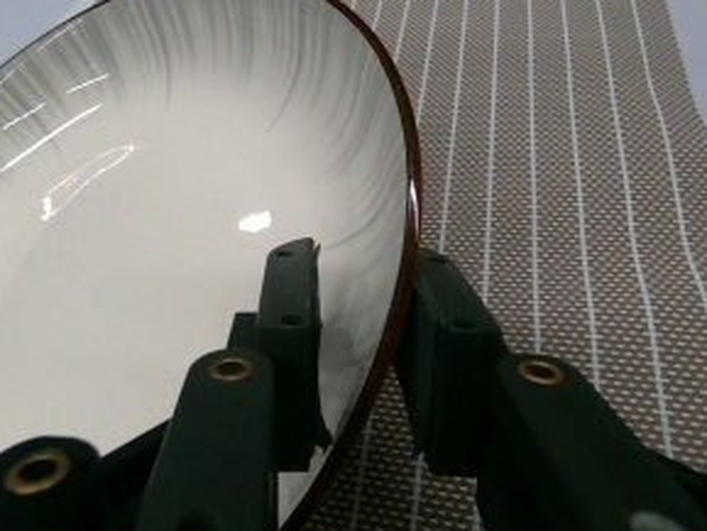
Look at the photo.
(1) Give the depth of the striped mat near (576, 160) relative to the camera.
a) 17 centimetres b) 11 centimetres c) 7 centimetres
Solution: a
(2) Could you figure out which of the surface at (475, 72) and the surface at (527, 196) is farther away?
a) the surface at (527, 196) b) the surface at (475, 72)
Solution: b
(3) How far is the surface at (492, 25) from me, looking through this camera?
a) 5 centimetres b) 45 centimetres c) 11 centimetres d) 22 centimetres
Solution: d
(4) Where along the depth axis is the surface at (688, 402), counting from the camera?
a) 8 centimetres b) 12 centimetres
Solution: b
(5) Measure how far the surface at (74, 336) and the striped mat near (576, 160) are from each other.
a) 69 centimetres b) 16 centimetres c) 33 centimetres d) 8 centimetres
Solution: b
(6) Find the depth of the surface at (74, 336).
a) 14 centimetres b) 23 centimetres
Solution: a
